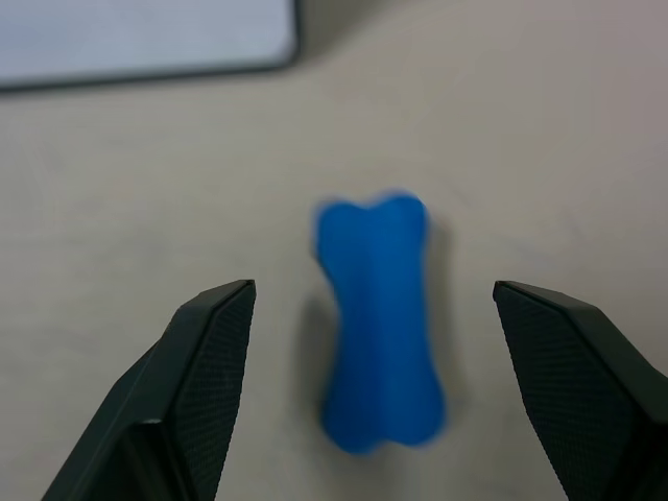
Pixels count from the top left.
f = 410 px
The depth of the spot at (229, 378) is 0.08 m.
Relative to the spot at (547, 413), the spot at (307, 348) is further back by 0.04 m.
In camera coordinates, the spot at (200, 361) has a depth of 0.07 m.
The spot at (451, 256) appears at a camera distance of 0.13 m.
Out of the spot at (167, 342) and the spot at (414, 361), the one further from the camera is the spot at (414, 361).
